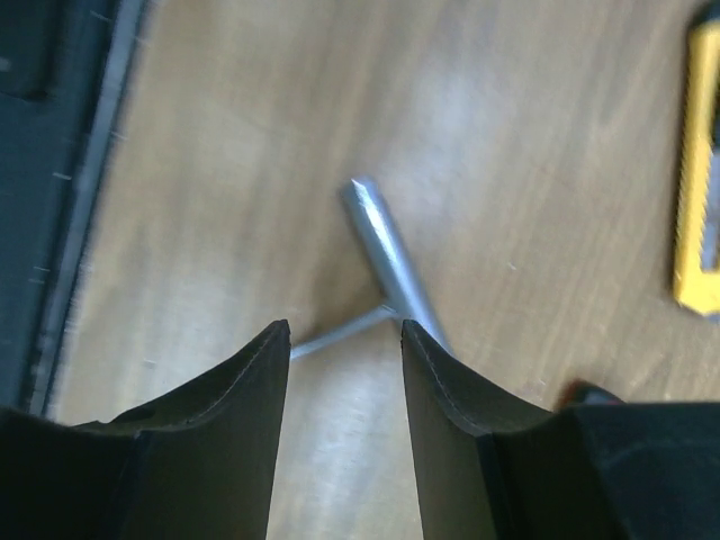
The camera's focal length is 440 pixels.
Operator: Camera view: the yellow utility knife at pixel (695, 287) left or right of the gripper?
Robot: From what I can see, right.
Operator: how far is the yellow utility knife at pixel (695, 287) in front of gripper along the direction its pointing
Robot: It's 0.03 m.
